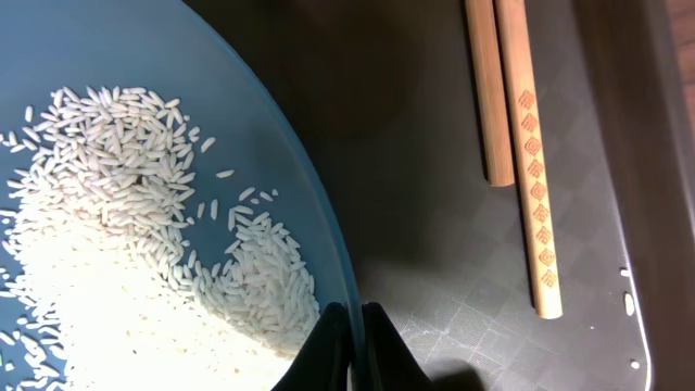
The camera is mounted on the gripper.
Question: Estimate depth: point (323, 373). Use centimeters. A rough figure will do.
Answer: 6

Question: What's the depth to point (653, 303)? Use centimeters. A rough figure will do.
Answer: 11

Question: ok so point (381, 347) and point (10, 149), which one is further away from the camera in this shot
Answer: point (10, 149)

